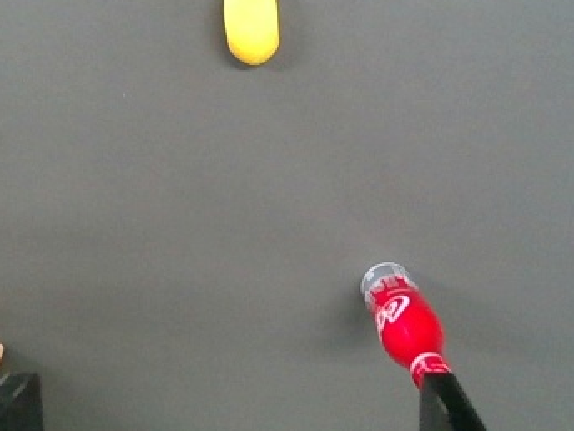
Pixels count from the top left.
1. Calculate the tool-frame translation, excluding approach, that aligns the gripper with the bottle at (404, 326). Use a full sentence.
To center the bottle at (404, 326) on the tool axis, the gripper moves 12.1 centimetres to the right and 12.4 centimetres down.
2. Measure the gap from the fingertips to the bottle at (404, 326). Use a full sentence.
The distance separating the bottle at (404, 326) from the fingertips is 39.1 centimetres.
